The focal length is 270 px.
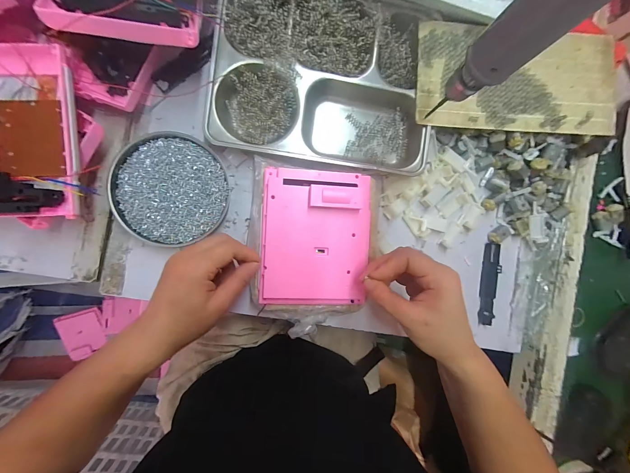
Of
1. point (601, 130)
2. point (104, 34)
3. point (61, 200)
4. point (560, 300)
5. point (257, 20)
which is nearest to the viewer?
point (104, 34)

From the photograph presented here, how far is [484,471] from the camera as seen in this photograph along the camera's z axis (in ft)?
0.968

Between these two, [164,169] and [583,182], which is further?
[583,182]

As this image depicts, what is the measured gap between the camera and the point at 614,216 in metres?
0.413

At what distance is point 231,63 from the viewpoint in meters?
0.328

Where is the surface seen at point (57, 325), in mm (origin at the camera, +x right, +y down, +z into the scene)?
(-839, 289, 878)

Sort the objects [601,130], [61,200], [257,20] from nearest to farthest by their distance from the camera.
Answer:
1. [61,200]
2. [257,20]
3. [601,130]

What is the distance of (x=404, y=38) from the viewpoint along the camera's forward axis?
14.55 inches

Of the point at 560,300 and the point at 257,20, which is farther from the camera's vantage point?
the point at 560,300

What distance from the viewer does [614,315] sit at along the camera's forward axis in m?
0.427

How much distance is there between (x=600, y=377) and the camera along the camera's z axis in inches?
16.41

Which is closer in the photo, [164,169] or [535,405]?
[164,169]

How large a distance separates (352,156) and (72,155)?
1.038ft

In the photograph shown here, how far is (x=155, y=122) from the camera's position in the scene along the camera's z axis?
342 mm

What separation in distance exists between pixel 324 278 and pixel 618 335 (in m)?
0.486

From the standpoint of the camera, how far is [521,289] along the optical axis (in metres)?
0.410

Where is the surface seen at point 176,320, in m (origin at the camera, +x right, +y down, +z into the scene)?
(-0.125, 0.075, 0.243)

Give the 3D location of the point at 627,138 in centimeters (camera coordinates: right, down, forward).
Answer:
(47.8, -15.0, 41.3)

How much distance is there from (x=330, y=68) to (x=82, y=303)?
1.164 metres

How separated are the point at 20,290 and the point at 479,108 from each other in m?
1.165

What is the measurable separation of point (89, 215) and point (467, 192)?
50.6cm

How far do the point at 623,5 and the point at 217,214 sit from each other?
0.657 metres

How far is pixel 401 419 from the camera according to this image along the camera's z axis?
2.641 feet
